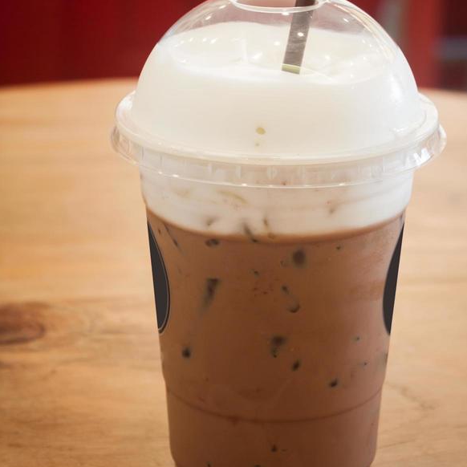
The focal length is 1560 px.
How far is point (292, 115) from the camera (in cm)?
46.2
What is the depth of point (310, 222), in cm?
47.1
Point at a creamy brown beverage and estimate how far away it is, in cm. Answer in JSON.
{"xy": [274, 238], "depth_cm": 47.0}
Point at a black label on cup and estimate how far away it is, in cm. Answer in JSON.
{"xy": [159, 282], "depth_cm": 50.9}
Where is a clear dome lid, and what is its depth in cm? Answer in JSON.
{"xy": [277, 107], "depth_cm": 46.2}
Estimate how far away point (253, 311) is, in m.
0.48
